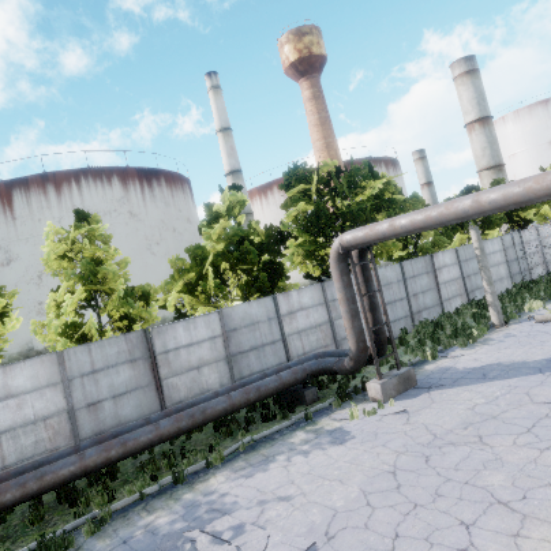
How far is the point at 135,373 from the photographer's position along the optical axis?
1462cm

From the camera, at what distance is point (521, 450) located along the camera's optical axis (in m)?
9.28

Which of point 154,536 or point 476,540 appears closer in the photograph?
point 476,540

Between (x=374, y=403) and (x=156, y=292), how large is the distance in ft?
31.9

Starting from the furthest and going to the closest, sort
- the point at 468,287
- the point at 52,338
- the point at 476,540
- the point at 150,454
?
the point at 468,287, the point at 52,338, the point at 150,454, the point at 476,540

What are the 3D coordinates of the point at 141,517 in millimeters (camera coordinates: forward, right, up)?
(9638, -2995, -5325)

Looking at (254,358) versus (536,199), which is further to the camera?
(254,358)

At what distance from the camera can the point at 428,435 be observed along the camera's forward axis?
10.8 meters

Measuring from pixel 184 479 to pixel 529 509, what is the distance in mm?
7418

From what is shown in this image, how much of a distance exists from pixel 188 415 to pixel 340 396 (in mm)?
5085

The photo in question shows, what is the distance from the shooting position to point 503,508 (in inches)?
298

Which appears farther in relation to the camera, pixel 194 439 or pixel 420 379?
pixel 420 379

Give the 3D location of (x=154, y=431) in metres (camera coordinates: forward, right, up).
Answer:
(11.77, -3.30, -4.21)

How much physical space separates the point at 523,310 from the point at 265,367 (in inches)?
545

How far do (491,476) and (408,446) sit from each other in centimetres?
215

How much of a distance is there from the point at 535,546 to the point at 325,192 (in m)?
20.1

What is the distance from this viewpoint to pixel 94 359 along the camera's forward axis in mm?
13866

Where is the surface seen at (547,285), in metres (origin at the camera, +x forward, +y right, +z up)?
(25.76, 15.18, -0.53)

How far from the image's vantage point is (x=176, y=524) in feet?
29.7

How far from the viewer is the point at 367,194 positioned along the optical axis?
21.7m

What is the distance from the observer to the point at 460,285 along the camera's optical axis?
27350 millimetres

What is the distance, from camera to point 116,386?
14174mm

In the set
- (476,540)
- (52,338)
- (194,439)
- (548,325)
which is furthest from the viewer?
(548,325)
